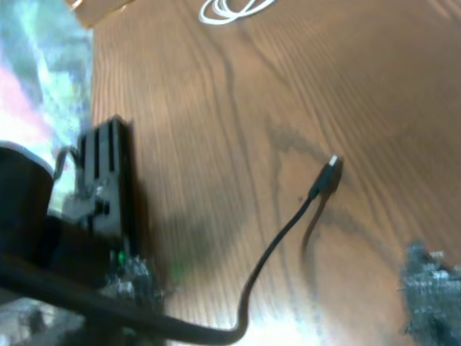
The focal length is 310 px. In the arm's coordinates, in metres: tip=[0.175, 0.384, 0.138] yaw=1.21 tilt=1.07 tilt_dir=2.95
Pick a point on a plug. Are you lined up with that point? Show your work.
Plug: pixel (329, 172)
Going straight down, the gripper lands at: (335, 344)
Offset right in the image ≈ 0.011 m
Offset up in the image ≈ 0.133 m
Image right, in the arm's axes = (cos(yaw), sin(yaw)) = (cos(1.21), sin(1.21)) = (0.353, 0.936)
Image up, in the arm's axes = (-sin(yaw), cos(yaw)) = (-0.936, 0.353)
Move = offset right × image right + offset up × image up = 0.011 × (0.353, 0.936) + 0.133 × (-0.936, 0.353) = (-0.121, 0.057) m
New position = tip + move = (0.175, 0.384) + (-0.121, 0.057) = (0.054, 0.441) m
Length of the move = √((-0.121)² + 0.057²) = 0.134 m
Lined up (within 0.02 m)? 0.134 ≥ 0.02, so no
